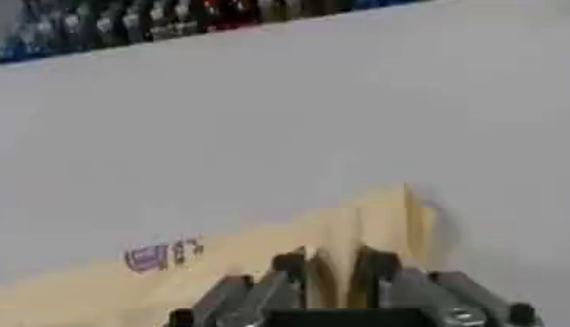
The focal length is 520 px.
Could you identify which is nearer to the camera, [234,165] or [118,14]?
[234,165]

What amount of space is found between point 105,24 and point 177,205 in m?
1.178

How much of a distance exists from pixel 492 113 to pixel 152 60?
1.167 ft

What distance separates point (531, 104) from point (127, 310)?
311mm

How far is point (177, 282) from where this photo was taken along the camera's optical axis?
0.951 feet

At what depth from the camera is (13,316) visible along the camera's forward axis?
297 mm

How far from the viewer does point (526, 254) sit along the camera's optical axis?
26.8cm

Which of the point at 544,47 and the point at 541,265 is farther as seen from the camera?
the point at 544,47

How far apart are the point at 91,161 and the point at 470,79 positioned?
31.4cm

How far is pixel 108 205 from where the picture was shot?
369 millimetres

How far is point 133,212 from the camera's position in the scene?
359 millimetres

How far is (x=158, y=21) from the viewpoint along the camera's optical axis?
1364 millimetres

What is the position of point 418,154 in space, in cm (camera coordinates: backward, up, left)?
(-35.3, 0.7, -9.3)

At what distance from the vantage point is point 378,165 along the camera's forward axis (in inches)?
13.83

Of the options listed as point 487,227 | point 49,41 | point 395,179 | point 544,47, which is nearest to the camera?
point 487,227

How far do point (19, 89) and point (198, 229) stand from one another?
1.121 feet

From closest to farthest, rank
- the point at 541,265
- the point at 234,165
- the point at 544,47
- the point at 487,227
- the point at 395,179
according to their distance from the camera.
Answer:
the point at 541,265 < the point at 487,227 < the point at 395,179 < the point at 234,165 < the point at 544,47

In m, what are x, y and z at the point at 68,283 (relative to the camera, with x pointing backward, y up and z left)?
(-0.308, -0.069, 0.124)

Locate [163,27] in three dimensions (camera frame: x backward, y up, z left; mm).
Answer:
(-1369, 354, 313)

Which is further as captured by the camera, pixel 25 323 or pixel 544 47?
pixel 544 47

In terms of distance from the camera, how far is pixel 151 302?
28.4cm

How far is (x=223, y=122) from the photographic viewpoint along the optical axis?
431 millimetres

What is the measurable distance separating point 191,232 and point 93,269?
0.060 m
